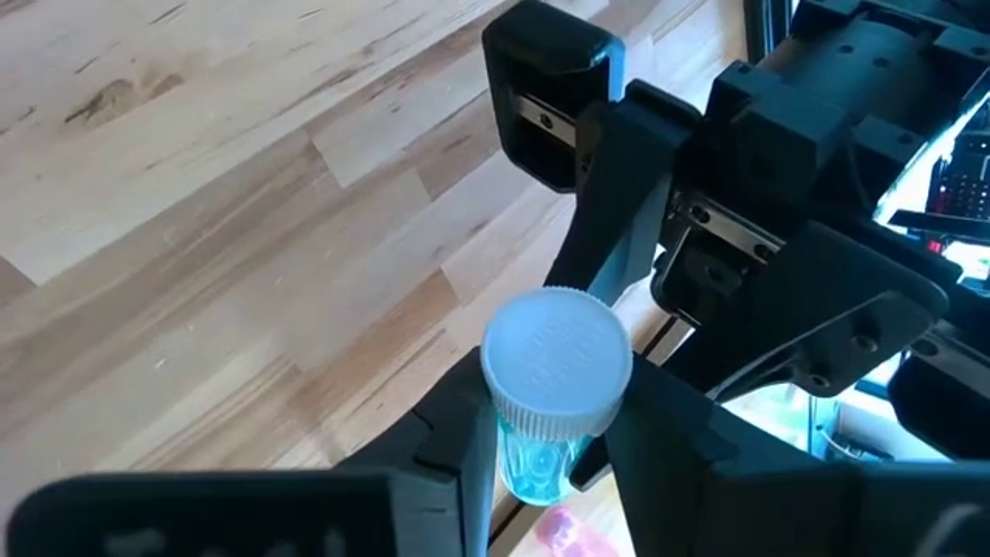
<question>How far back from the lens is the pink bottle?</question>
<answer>~10.8 in</answer>
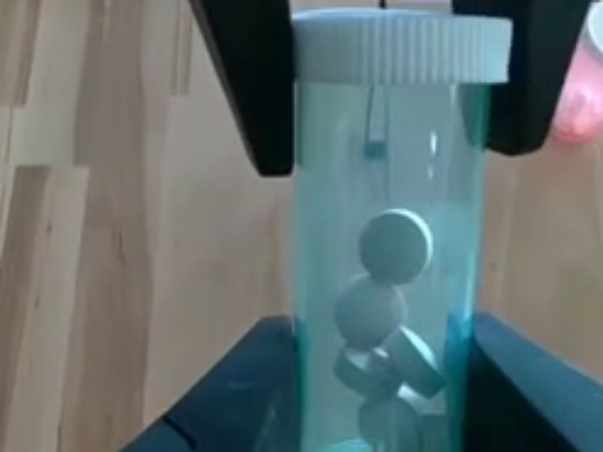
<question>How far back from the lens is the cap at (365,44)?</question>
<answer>~3.4 in</answer>
